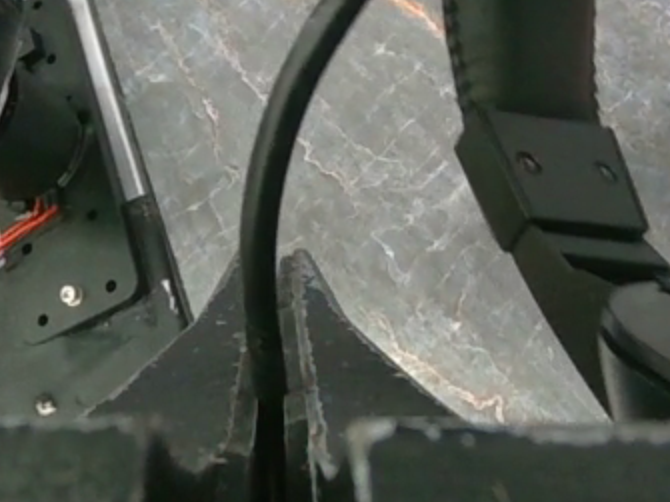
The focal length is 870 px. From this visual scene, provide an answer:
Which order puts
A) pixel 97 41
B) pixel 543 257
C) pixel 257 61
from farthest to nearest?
pixel 97 41 > pixel 257 61 > pixel 543 257

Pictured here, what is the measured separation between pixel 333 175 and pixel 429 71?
65mm

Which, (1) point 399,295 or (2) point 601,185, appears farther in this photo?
(1) point 399,295

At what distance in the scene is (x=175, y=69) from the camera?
0.444m

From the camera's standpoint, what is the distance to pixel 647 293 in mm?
123

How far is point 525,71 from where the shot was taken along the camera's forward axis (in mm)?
160

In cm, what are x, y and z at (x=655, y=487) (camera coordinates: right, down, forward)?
(1.2, 0.9, 3.4)

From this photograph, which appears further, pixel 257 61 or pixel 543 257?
pixel 257 61

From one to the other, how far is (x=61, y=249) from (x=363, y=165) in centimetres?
15.6

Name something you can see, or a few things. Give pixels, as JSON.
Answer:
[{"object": "thin black cable", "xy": [323, 27]}]

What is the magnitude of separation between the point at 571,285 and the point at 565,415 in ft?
0.729

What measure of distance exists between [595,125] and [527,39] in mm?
21

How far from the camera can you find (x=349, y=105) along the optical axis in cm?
40.6

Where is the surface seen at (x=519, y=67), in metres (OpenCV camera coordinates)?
(0.034, -0.034, 0.159)

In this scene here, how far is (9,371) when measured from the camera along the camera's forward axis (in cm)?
42.2

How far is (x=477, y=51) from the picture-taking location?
0.159 meters

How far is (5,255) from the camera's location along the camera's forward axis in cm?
43.8

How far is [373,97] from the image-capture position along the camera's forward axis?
403 mm
